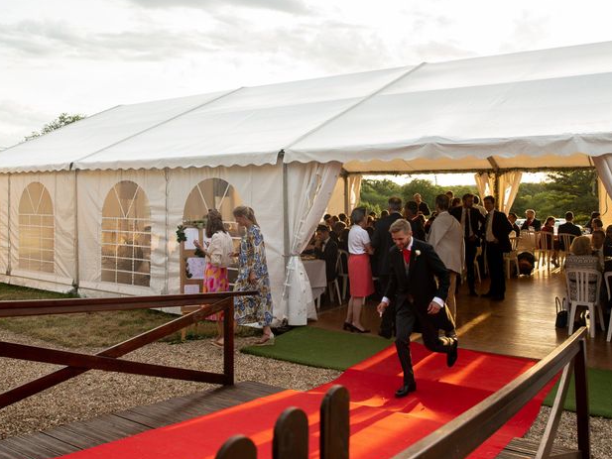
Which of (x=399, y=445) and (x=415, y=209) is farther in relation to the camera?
(x=415, y=209)

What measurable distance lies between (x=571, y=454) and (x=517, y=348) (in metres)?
3.41

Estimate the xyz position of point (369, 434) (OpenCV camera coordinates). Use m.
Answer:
(0.45, 1.45, 4.29)

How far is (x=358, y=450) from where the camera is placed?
3.96 metres

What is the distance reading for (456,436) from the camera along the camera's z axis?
167 cm

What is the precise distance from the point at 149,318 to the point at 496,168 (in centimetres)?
1041

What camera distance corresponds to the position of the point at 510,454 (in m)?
3.61

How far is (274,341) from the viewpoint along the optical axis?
24.5 feet

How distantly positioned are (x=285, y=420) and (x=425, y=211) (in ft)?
46.3

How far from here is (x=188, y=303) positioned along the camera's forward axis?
501 cm

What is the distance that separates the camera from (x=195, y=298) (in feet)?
16.3

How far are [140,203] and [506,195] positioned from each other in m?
10.2

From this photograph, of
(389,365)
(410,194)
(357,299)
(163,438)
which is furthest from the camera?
(410,194)

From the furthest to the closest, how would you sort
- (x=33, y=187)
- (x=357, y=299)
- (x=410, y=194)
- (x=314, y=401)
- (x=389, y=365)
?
(x=410, y=194)
(x=33, y=187)
(x=357, y=299)
(x=389, y=365)
(x=314, y=401)

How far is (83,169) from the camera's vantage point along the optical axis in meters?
10.8

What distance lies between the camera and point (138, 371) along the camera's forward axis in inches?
178

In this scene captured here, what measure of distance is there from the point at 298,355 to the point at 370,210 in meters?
14.2

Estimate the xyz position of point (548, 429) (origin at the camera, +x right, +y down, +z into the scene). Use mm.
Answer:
(1150, 952, 2878)

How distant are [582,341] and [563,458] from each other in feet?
2.15

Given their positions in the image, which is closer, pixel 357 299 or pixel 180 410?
pixel 180 410

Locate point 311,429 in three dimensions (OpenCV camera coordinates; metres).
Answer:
(0.04, 1.42, 4.31)

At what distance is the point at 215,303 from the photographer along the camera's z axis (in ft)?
17.2

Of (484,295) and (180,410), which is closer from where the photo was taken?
(180,410)
